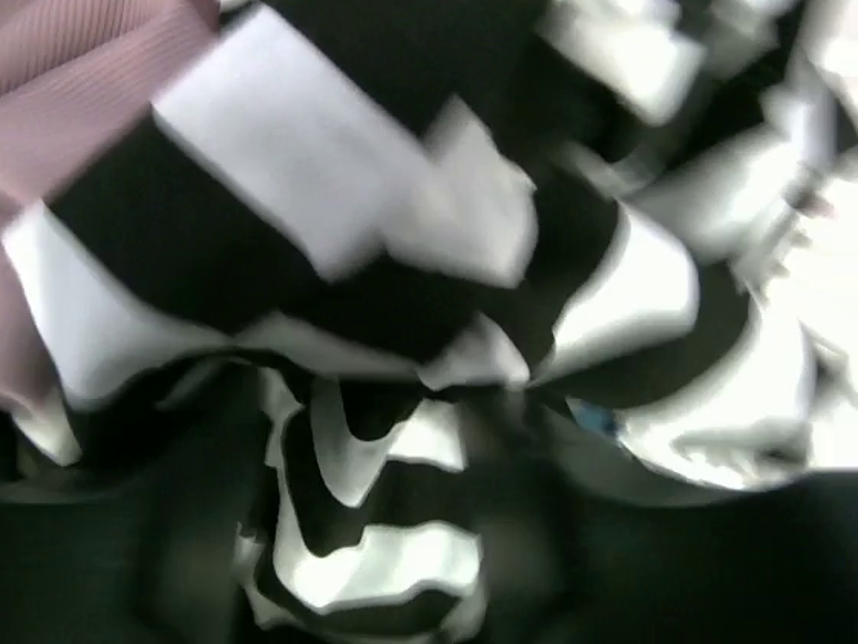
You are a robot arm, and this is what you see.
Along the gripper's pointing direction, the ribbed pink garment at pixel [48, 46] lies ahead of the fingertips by 3.4 centimetres.
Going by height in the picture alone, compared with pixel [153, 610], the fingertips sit higher.
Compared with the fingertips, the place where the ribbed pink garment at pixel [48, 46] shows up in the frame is higher.
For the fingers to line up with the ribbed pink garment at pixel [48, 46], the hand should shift 6.5 centimetres left.
